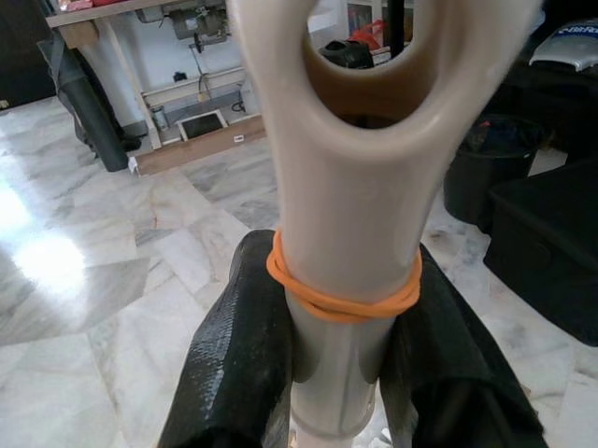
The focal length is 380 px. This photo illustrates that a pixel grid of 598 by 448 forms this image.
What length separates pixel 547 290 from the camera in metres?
0.897

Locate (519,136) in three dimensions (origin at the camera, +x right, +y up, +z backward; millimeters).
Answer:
(619, 243, -1088)

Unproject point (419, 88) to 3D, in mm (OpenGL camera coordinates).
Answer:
(27, 31, -88)

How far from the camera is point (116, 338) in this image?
3.591 feet

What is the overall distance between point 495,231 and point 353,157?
1048 millimetres

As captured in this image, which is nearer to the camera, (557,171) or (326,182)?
(326,182)

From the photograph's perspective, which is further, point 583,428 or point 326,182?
point 583,428

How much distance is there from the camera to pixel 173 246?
138.6 centimetres

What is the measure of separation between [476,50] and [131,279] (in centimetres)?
137.7

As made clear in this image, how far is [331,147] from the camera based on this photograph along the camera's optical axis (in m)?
0.080

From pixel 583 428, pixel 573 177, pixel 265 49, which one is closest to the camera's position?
pixel 265 49

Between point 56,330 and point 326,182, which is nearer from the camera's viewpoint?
point 326,182

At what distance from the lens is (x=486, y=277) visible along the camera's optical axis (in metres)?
1.057

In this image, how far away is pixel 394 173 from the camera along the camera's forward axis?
81mm

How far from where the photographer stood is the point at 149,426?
877 mm

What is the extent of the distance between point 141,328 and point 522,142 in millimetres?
1216

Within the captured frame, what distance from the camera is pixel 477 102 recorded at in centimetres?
7.8

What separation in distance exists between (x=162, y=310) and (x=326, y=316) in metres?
1.196

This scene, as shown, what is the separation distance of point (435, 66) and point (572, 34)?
1.264 m

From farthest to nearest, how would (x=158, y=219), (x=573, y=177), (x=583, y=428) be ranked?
(x=158, y=219) > (x=573, y=177) > (x=583, y=428)

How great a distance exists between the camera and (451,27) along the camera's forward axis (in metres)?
0.073

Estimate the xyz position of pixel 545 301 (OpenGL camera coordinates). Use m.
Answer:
(0.582, -0.193, -0.915)

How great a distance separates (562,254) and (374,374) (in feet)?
3.042
